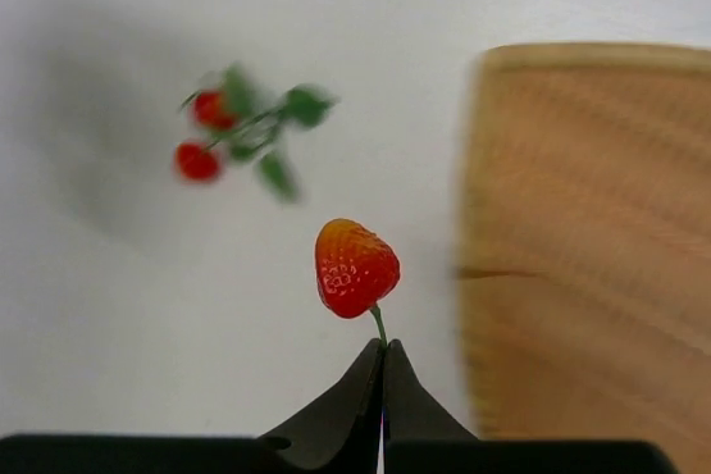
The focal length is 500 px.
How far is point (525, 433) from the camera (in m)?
0.252
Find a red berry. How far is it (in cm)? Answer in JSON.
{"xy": [196, 163], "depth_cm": 30.9}
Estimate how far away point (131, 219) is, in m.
0.338
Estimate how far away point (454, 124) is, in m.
0.252
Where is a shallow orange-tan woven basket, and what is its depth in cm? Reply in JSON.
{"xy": [638, 256], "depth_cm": 22.9}
